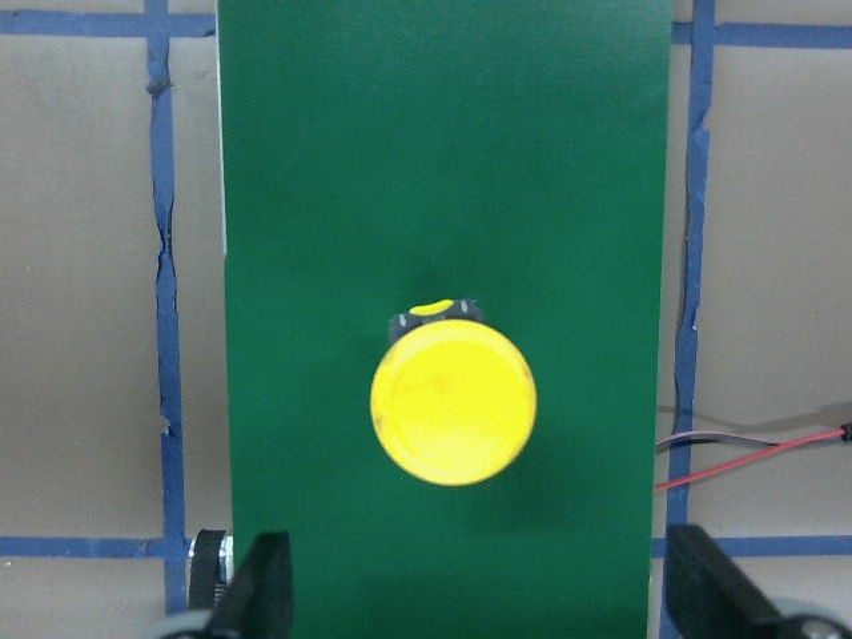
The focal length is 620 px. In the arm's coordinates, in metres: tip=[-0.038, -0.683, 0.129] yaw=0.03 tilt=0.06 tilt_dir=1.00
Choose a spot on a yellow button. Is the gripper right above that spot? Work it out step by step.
Yellow button: at (454, 386)
Spot straight below the gripper: (446, 425)
Error right in the image ~ -0.005 m
Error up in the image ~ 0.040 m
Image right, in the arm's axes = (cos(yaw), sin(yaw)) = (cos(0.03), sin(0.03)) = (1.000, 0.030)
Image up, in the arm's axes = (-sin(yaw), cos(yaw)) = (-0.030, 1.000)
Move = error right * image right + error up * image up = -0.005 * (1.000, 0.030) + 0.040 * (-0.030, 1.000) = (-0.006, 0.040) m
Goal = tip + move = (-0.038, -0.683) + (-0.006, 0.040) = (-0.044, -0.643) m
Distance to move = sqrt((-0.006)**2 + 0.040**2) = 0.040 m
Lined up (within 0.02 m)? 0.040 >= 0.02, so no
